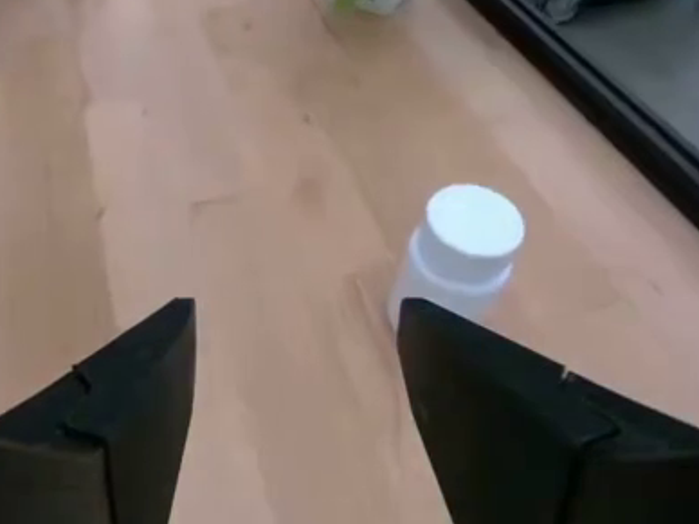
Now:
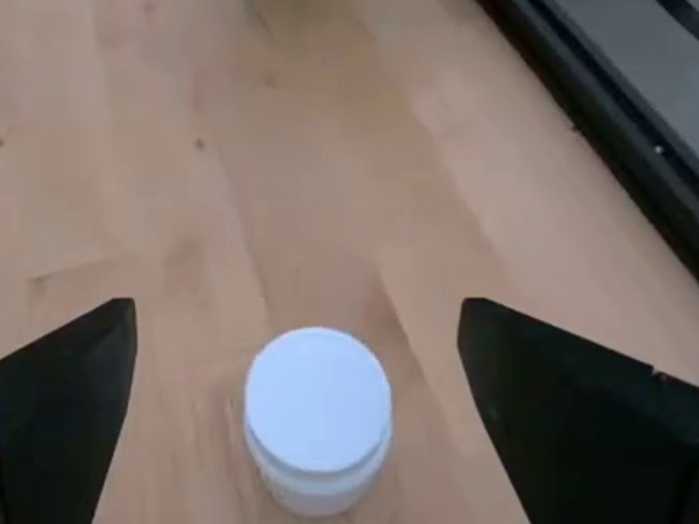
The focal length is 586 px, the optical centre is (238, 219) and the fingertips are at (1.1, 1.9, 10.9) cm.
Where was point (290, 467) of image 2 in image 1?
[459, 252]
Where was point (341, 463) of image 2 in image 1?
[495, 248]
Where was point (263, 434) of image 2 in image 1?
[443, 232]
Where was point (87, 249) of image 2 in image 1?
[230, 184]
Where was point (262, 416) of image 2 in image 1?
[441, 225]
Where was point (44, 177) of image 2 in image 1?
[185, 137]
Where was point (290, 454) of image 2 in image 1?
[461, 242]
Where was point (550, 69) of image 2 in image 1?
[568, 81]
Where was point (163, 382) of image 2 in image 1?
[308, 271]
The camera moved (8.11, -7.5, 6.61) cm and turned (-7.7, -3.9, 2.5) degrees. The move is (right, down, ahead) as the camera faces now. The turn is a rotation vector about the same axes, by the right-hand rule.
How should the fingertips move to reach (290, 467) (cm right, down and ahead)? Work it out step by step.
Match in image 1: (459, 252)
Lens distortion: small
Corrected for the turn = (459, 252) rotated by (7.7, 3.9, -2.5) degrees = (506, 162)
Disparity in y = 162 - 467 = -305 px
Pixels from centre = 162 - 219 = -57 px
Depth = (focal length × move down - pixels from centre × move ahead) / disparity = (586 × (-7.5) - (-57) × 6.61) / (-305) = (-4395 - (-376.77)) / (-305) = -4018.23 / (-305) = 13.2 cm
Right of the camera = (x - centre x) × depth / focal length = (290 - 238) × 13.2 / 586 = 1.2 cm
Down from the camera = (y - centre y) × depth / focal length = (467 - 219) × 13.2 / 586 = 5.6 cm
Offset = (right, down, depth) - fingertips = (1.2, 5.6, 13.2) - (1.1, 1.9, 10.9) = (0.1, 3.7, 2.3) cm
Between the fingers? no
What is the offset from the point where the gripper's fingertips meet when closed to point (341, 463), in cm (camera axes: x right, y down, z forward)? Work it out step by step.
Match in image 1: (495, 248)
Lens distortion: small
Corrected for the turn = (495, 248) rotated by (7.7, 3.9, -2.5) degrees = (545, 156)
Disparity in y = 156 - 463 = -307 px
Pixels from centre = 156 - 219 = -63 px
Depth = (focal length × move down - pixels from centre × move ahead) / disparity = (586 × (-7.5) - (-63) × 6.61) / (-307) = (-4395 - (-416.43)) / (-307) = -3978.57 / (-307) = 13.0 cm
Right of the camera = (x - centre x) × depth / focal length = (341 - 238) × 13.0 / 586 = 2.3 cm
Down from the camera = (y - centre y) × depth / focal length = (463 - 219) × 13.0 / 586 = 5.4 cm
Offset = (right, down, depth) - fingertips = (2.3, 5.4, 13.0) - (1.1, 1.9, 10.9) = (1.2, 3.5, 2.1) cm
Between the fingers? no
